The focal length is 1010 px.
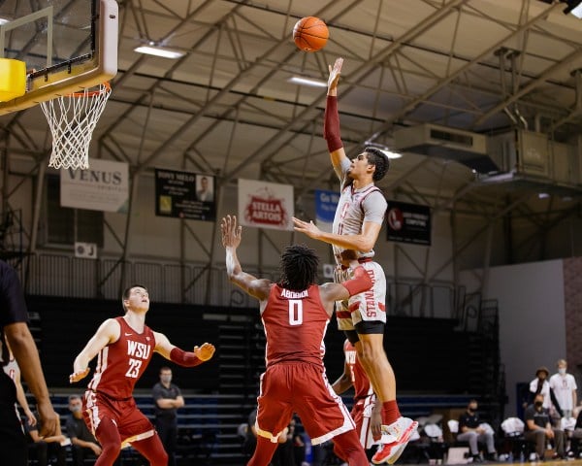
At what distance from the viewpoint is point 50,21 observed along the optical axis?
9.58m

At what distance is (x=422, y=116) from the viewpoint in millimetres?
26875

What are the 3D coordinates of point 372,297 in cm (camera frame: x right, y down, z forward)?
(62, 49, 766)

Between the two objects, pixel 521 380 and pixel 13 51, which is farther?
pixel 521 380

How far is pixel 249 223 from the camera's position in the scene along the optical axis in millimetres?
23906

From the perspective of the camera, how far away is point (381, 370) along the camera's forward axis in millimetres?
7508

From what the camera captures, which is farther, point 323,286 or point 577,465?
point 577,465

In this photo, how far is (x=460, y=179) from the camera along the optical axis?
3034 cm

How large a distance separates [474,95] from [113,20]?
60.2ft

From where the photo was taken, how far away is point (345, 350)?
876 centimetres

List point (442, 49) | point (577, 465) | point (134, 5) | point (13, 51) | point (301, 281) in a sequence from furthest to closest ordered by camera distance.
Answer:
point (442, 49), point (134, 5), point (577, 465), point (13, 51), point (301, 281)

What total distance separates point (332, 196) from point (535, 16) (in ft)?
22.8

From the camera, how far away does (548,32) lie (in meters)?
22.6

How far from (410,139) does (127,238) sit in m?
7.23

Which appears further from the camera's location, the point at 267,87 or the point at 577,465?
the point at 267,87

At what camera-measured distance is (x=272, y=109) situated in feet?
83.9

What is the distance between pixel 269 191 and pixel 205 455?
21.3 ft

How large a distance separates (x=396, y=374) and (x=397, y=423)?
19.8 m

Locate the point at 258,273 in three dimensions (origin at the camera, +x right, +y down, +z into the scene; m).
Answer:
(-0.88, 1.09, 27.41)

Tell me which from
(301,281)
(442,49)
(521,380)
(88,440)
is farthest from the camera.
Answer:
(521,380)

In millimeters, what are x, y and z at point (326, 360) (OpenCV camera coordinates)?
(894, 3222, 25625)

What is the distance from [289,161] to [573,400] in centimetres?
1029

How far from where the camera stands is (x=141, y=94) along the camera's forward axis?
23766 mm
